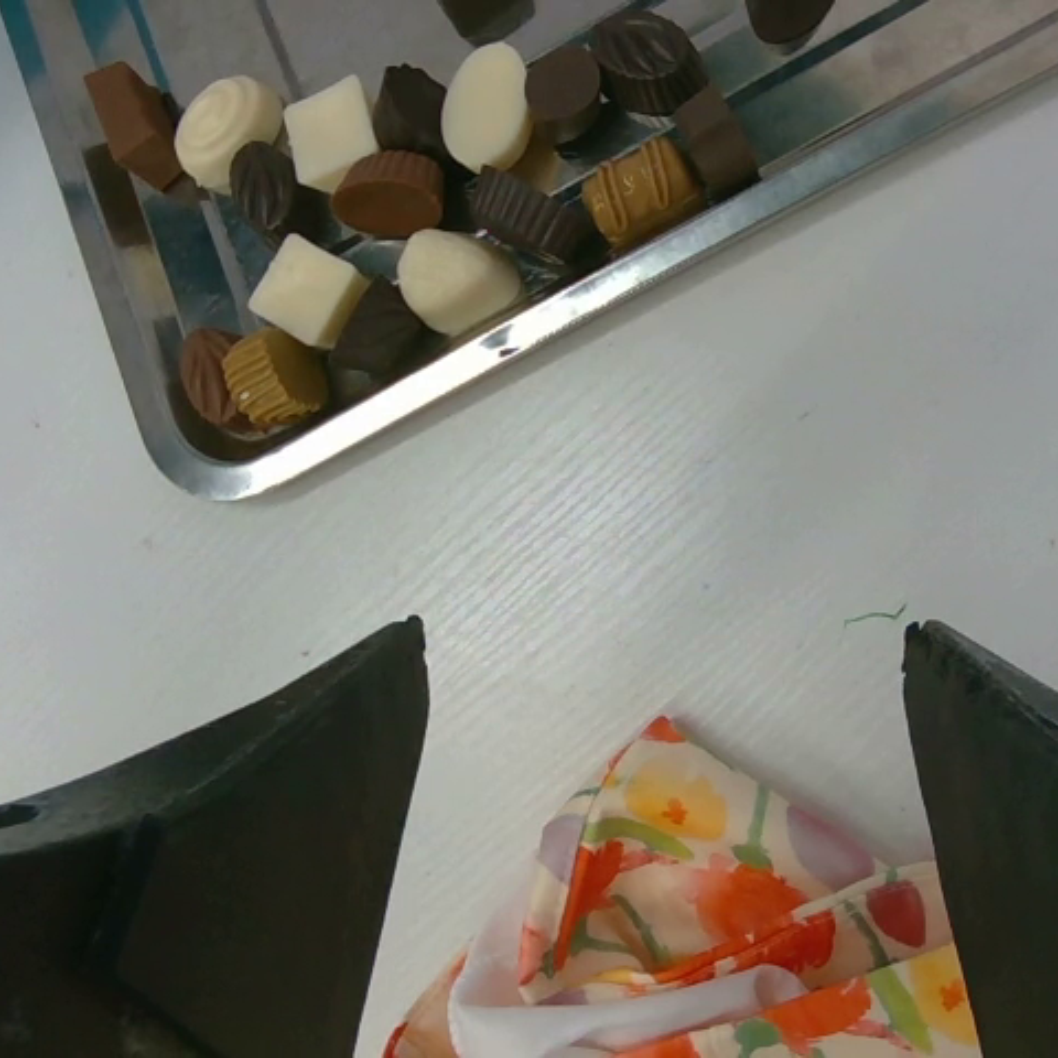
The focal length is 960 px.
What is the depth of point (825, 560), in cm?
25.9
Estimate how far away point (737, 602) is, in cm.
26.3
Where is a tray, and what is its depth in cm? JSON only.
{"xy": [907, 65], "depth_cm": 26.9}
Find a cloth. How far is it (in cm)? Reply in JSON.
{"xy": [713, 935], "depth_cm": 24.3}
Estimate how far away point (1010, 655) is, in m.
0.25
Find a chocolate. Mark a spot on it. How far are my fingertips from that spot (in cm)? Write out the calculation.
Where the fingertips would meet: pixel (661, 639), depth ~ 15.0 cm
Chocolate: pixel (128, 104), depth ~ 30.7 cm
Forward = object depth - fingertip depth = 30.7 - 15.0 = 15.7 cm
Right of the fingertips ~ -17.5 cm
Down from the fingertips ~ -15.6 cm
Distance = sqrt(forward**2 + right**2 + down**2) = sqrt(15.7**2 + (-17.5)**2 + (-15.6)**2) = 28.2 cm
